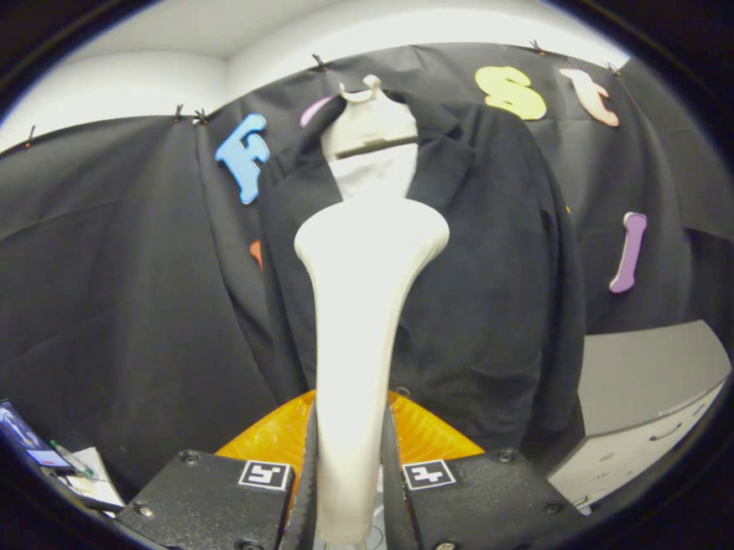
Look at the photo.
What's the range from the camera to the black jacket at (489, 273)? 0.267 meters
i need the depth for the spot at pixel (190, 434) 0.680 meters
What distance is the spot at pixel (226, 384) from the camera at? 0.838 meters
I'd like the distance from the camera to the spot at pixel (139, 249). 0.620 meters
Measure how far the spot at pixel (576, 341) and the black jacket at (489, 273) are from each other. 0.178 meters
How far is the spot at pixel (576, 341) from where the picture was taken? 0.263 meters
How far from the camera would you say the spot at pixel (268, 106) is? 0.713 meters
